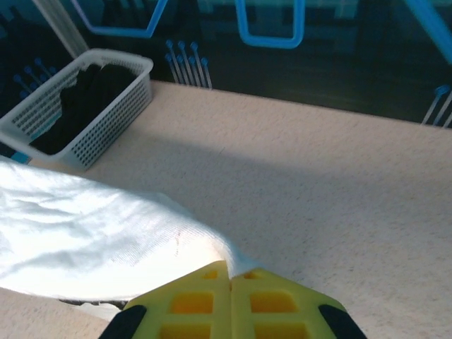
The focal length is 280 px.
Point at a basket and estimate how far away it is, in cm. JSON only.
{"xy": [32, 118], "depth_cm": 70.1}
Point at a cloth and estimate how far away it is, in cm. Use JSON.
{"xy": [99, 85], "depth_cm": 66.1}
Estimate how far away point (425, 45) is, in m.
0.451
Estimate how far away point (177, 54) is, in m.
0.699
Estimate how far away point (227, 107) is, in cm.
69.5
